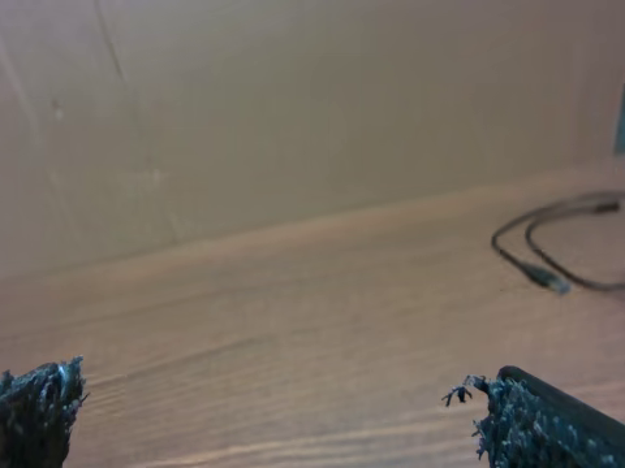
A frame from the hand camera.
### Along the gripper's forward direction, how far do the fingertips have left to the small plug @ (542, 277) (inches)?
The gripper's remaining advance to be level with the small plug @ (542, 277) is 10.7 in.

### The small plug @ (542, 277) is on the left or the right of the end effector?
To center on the small plug @ (542, 277), the arm must translate right.

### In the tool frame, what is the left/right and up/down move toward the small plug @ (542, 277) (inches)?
Aligning the claw with the small plug @ (542, 277) in the gripper frame takes 9.4 in right and 5.2 in down.

